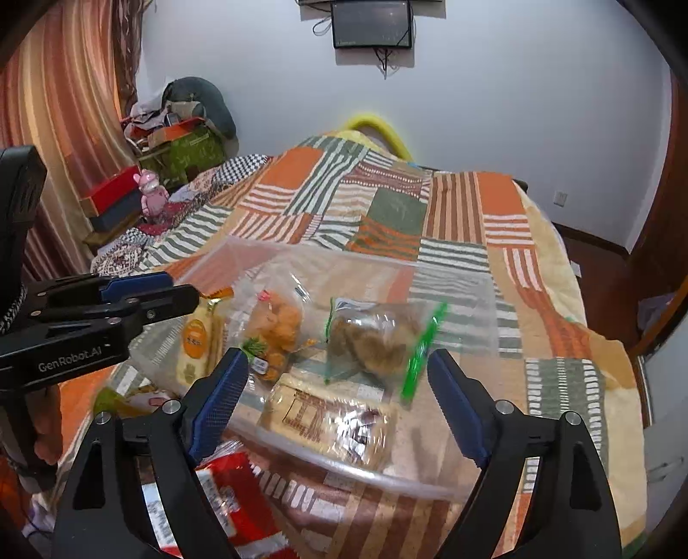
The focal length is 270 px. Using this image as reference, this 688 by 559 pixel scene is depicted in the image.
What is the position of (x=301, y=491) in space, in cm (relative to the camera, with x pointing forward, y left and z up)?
(13.6, 2.3, -13.6)

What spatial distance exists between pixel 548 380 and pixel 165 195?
1.242 meters

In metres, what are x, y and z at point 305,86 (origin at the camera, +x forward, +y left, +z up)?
(1.180, 0.172, 1.120)

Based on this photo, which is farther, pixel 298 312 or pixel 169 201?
pixel 169 201

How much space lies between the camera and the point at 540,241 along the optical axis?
1.270ft

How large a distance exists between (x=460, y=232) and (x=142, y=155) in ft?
5.763

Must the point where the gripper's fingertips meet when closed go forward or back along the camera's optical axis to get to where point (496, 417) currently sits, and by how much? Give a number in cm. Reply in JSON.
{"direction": "back", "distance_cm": 6.6}

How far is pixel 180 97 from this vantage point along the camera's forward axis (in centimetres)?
115.4

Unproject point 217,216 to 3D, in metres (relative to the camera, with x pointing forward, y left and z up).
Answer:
(0.545, 0.268, 0.155)

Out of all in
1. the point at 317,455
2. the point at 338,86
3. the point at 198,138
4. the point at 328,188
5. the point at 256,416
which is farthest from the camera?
the point at 198,138

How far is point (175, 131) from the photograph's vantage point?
3.699 ft

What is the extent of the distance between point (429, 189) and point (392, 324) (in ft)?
1.515

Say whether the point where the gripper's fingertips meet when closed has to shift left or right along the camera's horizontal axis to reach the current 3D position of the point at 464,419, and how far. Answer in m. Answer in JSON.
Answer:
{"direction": "right", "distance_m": 0.040}

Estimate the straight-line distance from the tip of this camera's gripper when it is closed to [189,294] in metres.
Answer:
0.097

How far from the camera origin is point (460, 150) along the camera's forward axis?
4.041 ft

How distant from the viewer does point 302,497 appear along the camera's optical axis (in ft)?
0.433

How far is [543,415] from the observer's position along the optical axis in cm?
14.8

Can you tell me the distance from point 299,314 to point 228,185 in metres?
0.898

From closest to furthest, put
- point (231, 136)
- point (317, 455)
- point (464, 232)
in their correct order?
point (317, 455)
point (464, 232)
point (231, 136)

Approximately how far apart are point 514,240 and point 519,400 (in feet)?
1.163

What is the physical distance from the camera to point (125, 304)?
0.103m

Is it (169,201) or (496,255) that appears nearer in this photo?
(496,255)

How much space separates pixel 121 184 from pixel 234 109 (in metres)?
0.960

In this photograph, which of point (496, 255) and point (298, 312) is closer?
point (298, 312)

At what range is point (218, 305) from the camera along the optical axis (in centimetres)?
19.3

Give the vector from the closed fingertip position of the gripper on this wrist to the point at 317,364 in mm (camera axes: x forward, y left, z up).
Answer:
(89, 18, -30)

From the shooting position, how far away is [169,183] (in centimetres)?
128.6
